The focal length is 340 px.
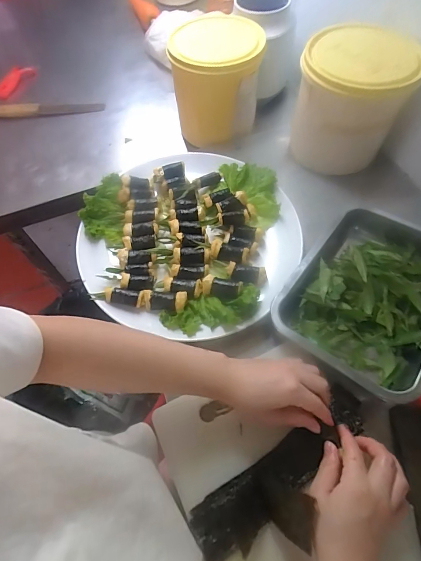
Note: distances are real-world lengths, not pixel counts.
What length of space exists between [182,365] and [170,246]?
0.707 ft

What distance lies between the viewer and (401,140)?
1.866 ft

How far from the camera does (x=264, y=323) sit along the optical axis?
494mm

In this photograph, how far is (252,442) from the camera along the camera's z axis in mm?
427

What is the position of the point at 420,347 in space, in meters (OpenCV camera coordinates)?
(0.256, 0.077, 0.443)

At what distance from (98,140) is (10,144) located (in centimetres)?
18.6

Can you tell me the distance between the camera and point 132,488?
29.8 cm

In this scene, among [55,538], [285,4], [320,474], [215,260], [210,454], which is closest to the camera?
[55,538]

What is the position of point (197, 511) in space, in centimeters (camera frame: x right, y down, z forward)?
(-1.6, 24.0, 39.3)

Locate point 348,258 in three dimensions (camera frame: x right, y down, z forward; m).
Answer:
(0.214, -0.039, 0.543)

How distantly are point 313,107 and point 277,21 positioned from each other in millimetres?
246

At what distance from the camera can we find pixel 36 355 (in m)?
0.299

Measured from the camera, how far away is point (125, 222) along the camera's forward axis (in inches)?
21.70

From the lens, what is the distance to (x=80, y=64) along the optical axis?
4.075ft

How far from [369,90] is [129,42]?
2.671ft

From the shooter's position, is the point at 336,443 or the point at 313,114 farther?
the point at 313,114

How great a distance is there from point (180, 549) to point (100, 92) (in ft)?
3.080

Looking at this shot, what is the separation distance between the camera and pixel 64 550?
0.726ft

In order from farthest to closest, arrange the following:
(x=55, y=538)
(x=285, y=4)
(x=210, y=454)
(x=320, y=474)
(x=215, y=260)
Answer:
(x=285, y=4), (x=215, y=260), (x=210, y=454), (x=320, y=474), (x=55, y=538)

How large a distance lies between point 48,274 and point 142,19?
849mm

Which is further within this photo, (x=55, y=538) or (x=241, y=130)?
(x=241, y=130)

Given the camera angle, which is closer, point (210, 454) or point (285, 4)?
point (210, 454)

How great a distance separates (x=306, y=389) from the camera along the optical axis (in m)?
0.389
